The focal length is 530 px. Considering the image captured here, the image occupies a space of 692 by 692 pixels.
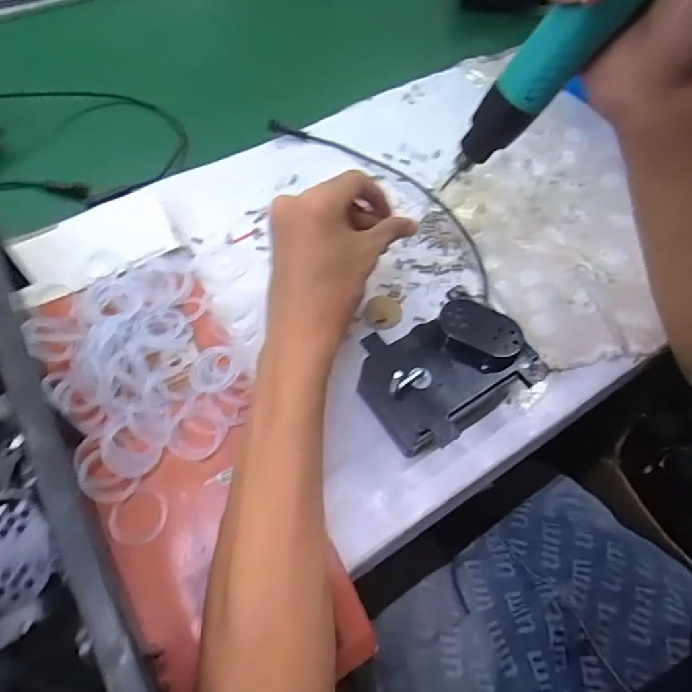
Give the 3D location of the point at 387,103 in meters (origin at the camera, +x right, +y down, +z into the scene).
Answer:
(0.040, -0.233, 0.511)

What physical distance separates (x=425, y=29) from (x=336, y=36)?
14.9 cm

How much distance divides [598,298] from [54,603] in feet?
1.31

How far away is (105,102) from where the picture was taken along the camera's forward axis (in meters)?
0.50

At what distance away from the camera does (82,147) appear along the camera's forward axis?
499 millimetres

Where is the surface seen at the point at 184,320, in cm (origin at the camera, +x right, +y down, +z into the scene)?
(-11.0, -1.8, 36.4)

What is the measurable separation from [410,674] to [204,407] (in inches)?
11.85

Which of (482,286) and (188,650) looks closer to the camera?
(188,650)

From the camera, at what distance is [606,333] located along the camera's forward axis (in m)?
0.40

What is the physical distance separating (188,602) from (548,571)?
33.8cm

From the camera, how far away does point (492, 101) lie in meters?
0.31

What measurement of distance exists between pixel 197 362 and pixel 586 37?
0.952ft

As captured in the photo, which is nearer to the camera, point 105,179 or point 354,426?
point 354,426

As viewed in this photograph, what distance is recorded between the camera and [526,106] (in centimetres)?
29.4

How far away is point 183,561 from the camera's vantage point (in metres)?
0.31

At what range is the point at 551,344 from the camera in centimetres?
39.6

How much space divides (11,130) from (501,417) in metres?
0.50

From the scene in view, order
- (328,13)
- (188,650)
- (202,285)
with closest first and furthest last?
(188,650), (202,285), (328,13)

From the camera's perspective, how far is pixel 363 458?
13.90 inches

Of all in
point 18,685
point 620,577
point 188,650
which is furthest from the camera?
point 620,577

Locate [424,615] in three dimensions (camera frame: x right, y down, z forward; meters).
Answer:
(0.070, 0.240, 0.475)

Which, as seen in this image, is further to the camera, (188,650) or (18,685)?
(188,650)

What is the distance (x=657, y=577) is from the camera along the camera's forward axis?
483mm
